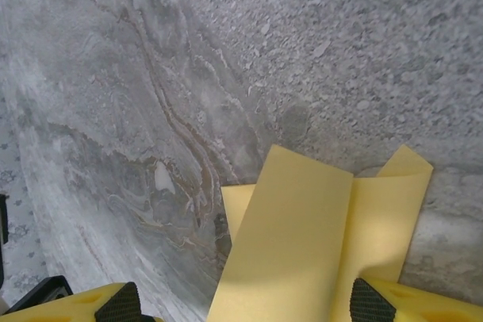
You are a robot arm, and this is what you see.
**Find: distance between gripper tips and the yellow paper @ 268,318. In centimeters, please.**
Around 1.0 centimeters.

